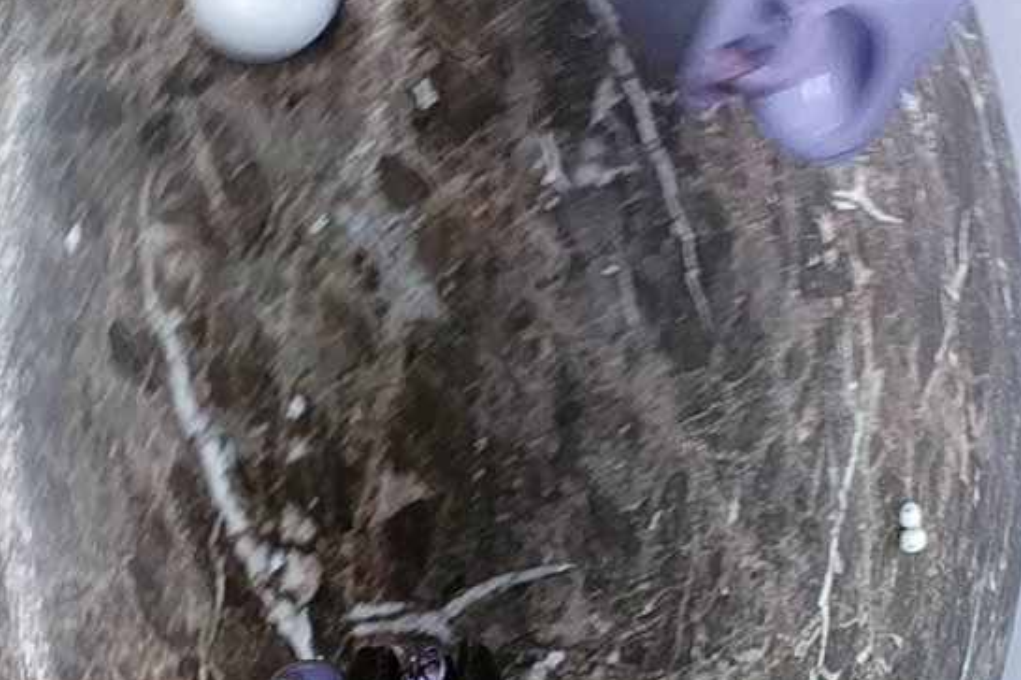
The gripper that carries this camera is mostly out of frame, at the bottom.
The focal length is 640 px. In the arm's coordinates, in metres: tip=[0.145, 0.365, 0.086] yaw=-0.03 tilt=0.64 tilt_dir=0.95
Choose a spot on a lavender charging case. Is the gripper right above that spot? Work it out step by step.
Lavender charging case: at (806, 10)
Going straight down, the gripper lands at: (420, 674)
Error right in the picture ≈ 0.049 m
Error up in the picture ≈ 0.105 m
Picture right, in the arm's axes = (cos(yaw), sin(yaw)) = (cos(-0.03), sin(-0.03)) = (1.000, -0.030)
Picture up, in the arm's axes = (-sin(yaw), cos(yaw)) = (0.030, 1.000)
Move = error right × picture right + error up × picture up = 0.049 × (1.000, -0.030) + 0.105 × (0.030, 1.000) = (0.052, 0.104) m
Goal = tip + move = (0.145, 0.365) + (0.052, 0.104) = (0.197, 0.469) m
Distance to move = √(0.052² + 0.104²) = 0.116 m
Lined up (within 0.02 m)? 0.116 ≥ 0.02, so no
